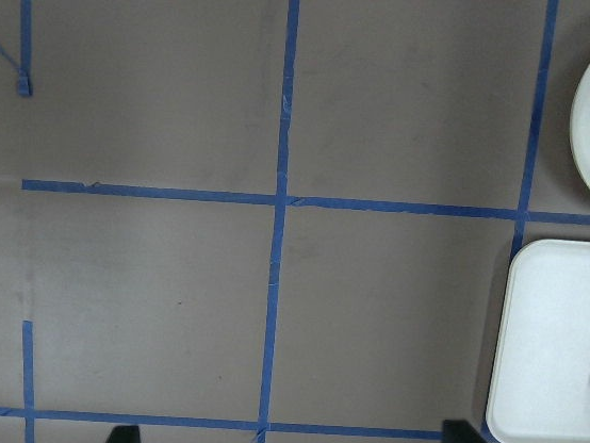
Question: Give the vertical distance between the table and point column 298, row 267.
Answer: 0.000 meters

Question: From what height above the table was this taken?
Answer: 0.486 meters

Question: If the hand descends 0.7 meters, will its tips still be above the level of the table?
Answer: no

